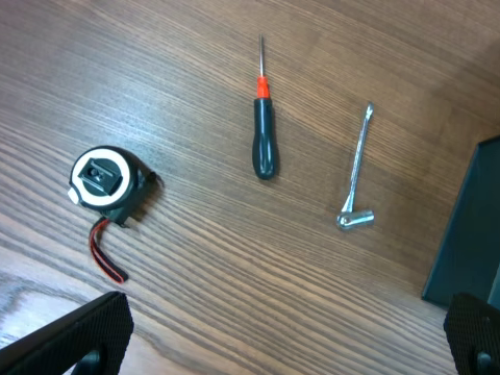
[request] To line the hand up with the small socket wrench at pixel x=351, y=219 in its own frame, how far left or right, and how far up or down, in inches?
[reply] It's 2.3 inches right and 3.7 inches down in the gripper's frame.
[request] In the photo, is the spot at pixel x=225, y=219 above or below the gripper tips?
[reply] The spot at pixel x=225, y=219 appears above the gripper tips in the photo.
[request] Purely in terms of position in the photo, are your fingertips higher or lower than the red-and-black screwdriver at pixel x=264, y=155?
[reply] The fingertips are lower in the photo.
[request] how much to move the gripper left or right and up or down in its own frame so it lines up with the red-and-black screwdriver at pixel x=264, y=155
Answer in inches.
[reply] Move 0.9 inches left and 1.4 inches down.
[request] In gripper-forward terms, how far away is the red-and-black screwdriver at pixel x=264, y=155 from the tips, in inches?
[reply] Around 8.5 inches forward.
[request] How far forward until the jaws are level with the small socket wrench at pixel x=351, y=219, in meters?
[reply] Close to 0.203 meters.
